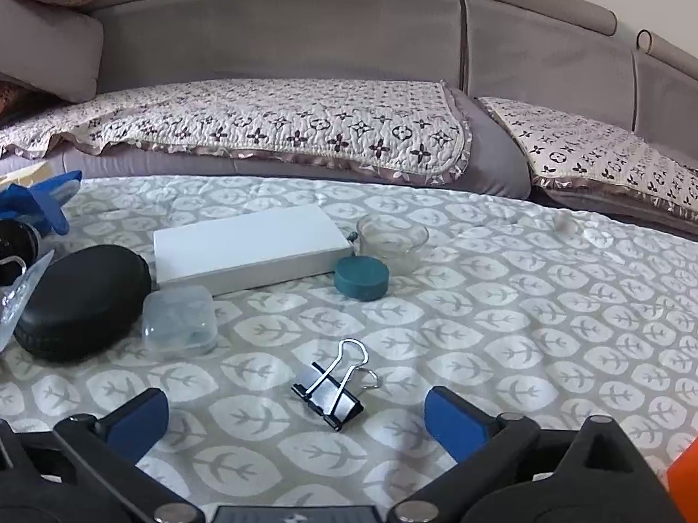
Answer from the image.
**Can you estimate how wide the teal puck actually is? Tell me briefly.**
Looks like 2.1 cm.

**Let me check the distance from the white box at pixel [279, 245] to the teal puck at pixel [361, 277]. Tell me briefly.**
About 3.6 cm.

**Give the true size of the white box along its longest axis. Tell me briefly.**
Around 7.9 cm long.

